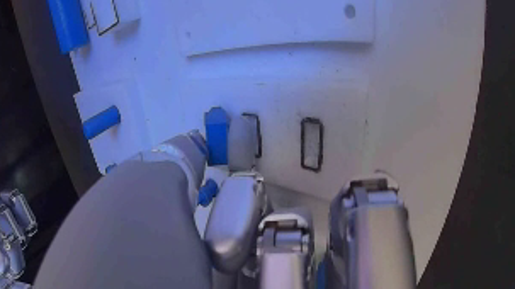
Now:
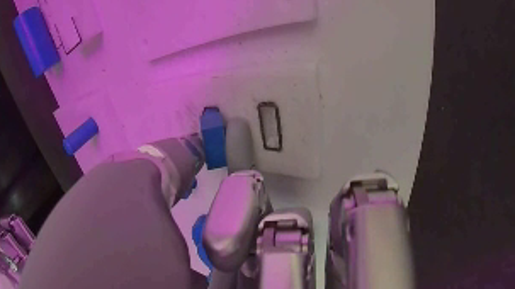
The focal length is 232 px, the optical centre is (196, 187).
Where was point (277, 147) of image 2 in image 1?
[316, 167]
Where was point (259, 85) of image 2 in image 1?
[305, 100]
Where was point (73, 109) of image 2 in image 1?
[96, 94]
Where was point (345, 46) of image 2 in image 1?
[396, 76]
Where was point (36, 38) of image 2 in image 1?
[68, 13]
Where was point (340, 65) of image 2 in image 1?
[389, 94]
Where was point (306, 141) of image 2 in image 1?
[346, 166]
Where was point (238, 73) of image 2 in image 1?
[286, 84]
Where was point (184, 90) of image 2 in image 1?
[223, 92]
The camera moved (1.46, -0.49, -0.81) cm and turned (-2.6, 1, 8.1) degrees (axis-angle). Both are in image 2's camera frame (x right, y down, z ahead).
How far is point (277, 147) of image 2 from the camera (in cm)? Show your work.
In image 1: (316, 167)
Lens distortion: too large to triangulate
Depth ≈ 12.4 cm
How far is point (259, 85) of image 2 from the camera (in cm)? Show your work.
In image 1: (305, 100)
Lens distortion: too large to triangulate
Depth ≈ 11.0 cm
